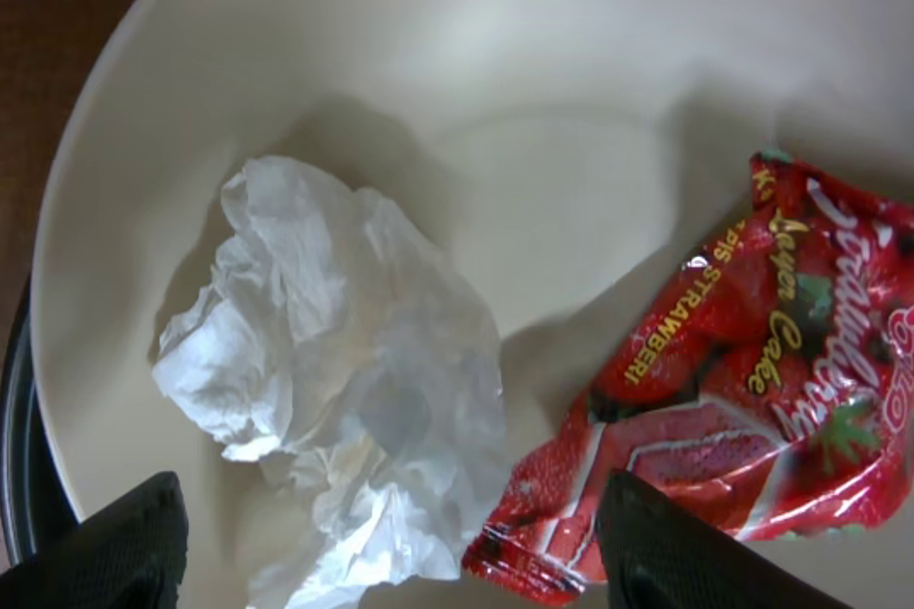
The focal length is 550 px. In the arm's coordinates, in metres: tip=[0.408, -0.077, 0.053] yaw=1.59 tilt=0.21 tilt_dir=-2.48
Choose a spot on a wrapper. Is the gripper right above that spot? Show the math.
Wrapper: at (751, 388)
Where the gripper would land: (389, 499)
Gap right in the image ≈ 0.071 m
Gap up in the image ≈ 0.012 m
Image right, in the arm's axes = (cos(yaw), sin(yaw)) = (cos(1.59), sin(1.59)) = (-0.019, 1.000)
Image up, in the arm's axes = (-sin(yaw), cos(yaw)) = (-1.000, -0.019)
Move = gap right × image right + gap up × image up = 0.071 × (-0.019, 1.000) + 0.012 × (-1.000, -0.019) = (-0.013, 0.071) m
New position = tip + move = (0.408, -0.077) + (-0.013, 0.071) = (0.395, -0.006) m
Length of the move = √((-0.013)² + 0.071²) = 0.072 m
Lined up (within 0.02 m)? 0.072 ≥ 0.02, so no
